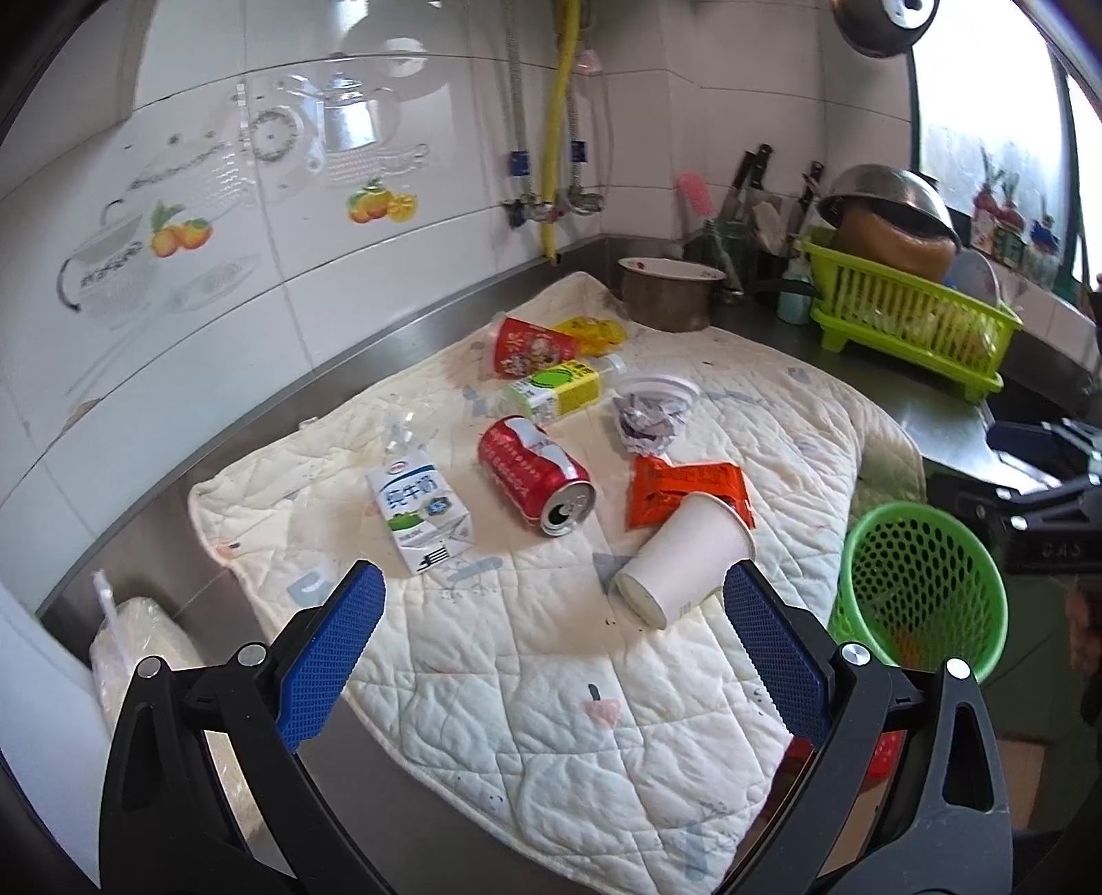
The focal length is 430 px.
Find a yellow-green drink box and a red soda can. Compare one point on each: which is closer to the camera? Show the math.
Yellow-green drink box: at (555, 389), depth ≈ 46.2 cm
Red soda can: at (533, 476), depth ≈ 33.7 cm
Comparison: 33.7 < 46.2
Closer: red soda can
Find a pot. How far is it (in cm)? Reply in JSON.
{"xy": [664, 292], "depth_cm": 61.8}
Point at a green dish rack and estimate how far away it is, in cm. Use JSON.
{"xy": [910, 317], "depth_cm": 48.1}
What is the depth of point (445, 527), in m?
0.327
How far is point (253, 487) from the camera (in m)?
0.345
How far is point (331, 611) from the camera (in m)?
0.083
